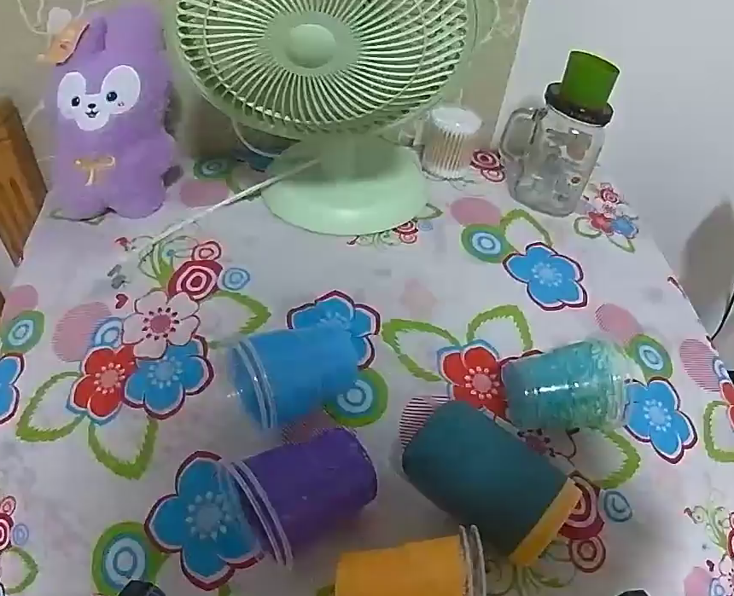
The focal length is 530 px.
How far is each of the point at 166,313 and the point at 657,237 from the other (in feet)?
2.595

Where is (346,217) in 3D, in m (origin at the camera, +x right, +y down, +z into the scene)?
(-0.020, -0.079, 0.510)

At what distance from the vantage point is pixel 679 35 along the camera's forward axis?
53.7cm

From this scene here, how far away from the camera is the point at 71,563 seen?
0.281 metres

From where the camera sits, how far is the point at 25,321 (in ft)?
1.375

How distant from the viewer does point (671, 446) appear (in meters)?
0.377

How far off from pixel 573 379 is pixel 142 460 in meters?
0.312

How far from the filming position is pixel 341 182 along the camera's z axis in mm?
532

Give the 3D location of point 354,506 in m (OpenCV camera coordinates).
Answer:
(-0.008, 0.122, 0.292)

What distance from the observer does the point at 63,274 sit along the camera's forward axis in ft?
1.513

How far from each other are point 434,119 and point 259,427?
38.1 cm

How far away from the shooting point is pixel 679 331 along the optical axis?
1.547 ft

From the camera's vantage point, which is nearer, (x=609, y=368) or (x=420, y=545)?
(x=420, y=545)

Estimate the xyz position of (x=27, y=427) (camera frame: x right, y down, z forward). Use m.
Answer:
(-0.273, 0.086, 0.348)

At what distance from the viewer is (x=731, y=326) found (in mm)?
1093

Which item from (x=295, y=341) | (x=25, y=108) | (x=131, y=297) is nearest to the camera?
(x=295, y=341)

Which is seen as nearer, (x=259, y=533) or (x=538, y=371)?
(x=259, y=533)

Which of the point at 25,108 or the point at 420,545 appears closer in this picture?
the point at 420,545

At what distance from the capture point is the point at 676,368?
0.436 metres

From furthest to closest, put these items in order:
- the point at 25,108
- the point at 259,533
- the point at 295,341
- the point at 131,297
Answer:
the point at 25,108 > the point at 131,297 > the point at 295,341 > the point at 259,533

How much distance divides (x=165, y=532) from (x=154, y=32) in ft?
1.485

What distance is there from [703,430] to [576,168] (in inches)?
11.49

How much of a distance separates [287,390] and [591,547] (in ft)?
0.783
